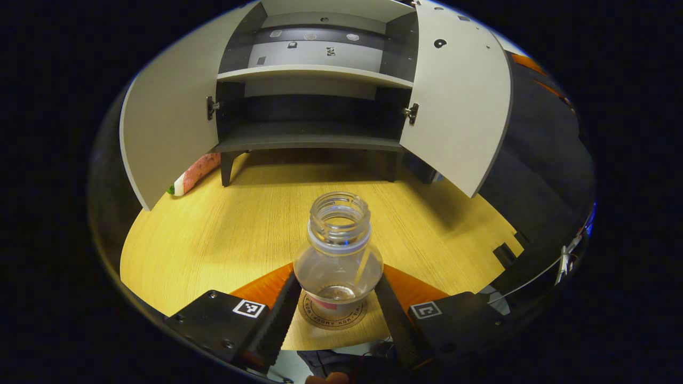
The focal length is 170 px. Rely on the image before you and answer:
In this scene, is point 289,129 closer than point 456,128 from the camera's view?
No

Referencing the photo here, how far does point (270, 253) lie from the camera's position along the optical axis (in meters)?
0.232

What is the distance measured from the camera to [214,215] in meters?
0.271

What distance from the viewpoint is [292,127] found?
1.355 feet

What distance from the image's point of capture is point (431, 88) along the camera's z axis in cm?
24.7

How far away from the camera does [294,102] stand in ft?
1.523

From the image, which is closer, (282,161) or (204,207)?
(204,207)

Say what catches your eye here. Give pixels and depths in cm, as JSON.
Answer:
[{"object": "bottle", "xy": [339, 251], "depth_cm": 9.0}, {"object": "coaster", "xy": [332, 320], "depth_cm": 14.9}]

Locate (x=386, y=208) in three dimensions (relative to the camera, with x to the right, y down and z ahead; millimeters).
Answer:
(97, 34, 356)

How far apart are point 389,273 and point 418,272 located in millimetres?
152

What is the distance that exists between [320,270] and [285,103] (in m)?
0.555

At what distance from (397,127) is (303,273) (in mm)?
433

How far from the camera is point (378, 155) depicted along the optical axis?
0.587 m

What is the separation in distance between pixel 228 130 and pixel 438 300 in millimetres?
502

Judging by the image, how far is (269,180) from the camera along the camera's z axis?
389mm

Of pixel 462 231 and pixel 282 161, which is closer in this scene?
pixel 462 231

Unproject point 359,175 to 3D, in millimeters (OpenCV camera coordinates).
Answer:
(49, -57, 457)

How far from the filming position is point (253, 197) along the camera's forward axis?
33.3cm
